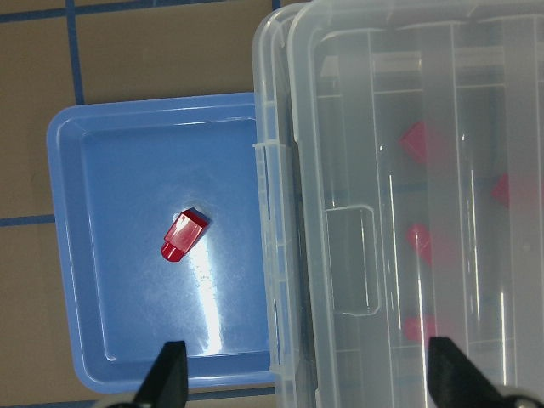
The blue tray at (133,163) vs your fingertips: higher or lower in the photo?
higher
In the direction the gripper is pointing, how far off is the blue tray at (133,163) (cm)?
31.4 cm
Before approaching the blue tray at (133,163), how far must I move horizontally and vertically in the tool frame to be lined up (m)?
0.182 m to the left and 0.072 m up
